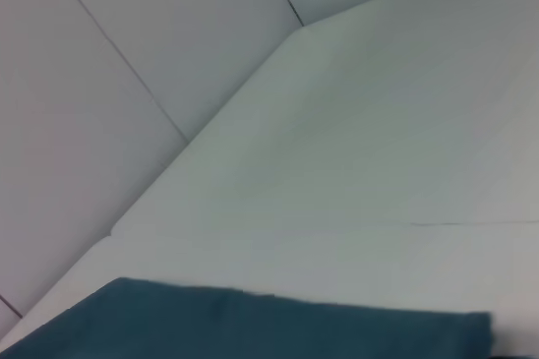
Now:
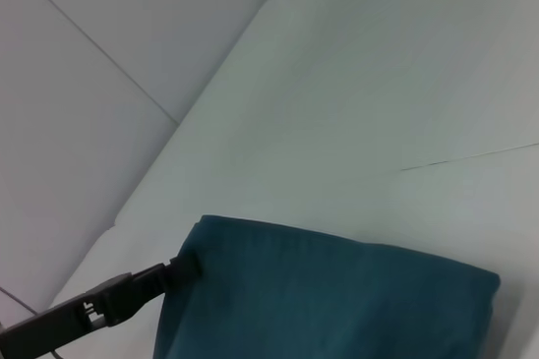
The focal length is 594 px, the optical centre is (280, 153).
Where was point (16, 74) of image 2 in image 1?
[36, 70]
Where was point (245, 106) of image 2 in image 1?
[258, 134]
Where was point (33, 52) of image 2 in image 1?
[56, 51]
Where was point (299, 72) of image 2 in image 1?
[317, 108]
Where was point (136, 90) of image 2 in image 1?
[151, 103]
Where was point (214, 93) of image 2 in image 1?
[228, 117]
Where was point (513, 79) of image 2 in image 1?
out of view
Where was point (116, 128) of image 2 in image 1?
[126, 137]
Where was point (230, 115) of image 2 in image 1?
[242, 141]
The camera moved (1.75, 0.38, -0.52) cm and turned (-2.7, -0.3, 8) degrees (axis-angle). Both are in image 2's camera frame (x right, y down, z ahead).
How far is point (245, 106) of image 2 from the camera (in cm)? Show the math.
Match in image 1: (258, 134)
Lens distortion: small
Corrected for the turn = (258, 134) rotated by (2.7, 0.3, -8) degrees = (257, 109)
Disparity in x = 257 − 245 = 12 px
Pixels from centre = 257 − 280 = -23 px
Depth = (focal length × move right − pixels from centre × move ahead) / disparity = (594 × 1.75 − (-23) × (-0.52)) / 12 = (1039.5 − 11.96) / 12 = 1027.54 / 12 = 85.6 cm
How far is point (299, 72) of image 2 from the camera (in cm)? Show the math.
Match in image 1: (317, 108)
Lens distortion: small
Corrected for the turn = (317, 108) rotated by (2.7, 0.3, -8) degrees = (312, 75)
Disparity in x = 312 − 299 = 13 px
Pixels from centre = 312 − 280 = 32 px
Depth = (focal length × move right − pixels from centre × move ahead) / disparity = (594 × 1.75 − 32 × (-0.52)) / 13 = (1039.5 − (-16.64)) / 13 = 1056.14 / 13 = 81.2 cm
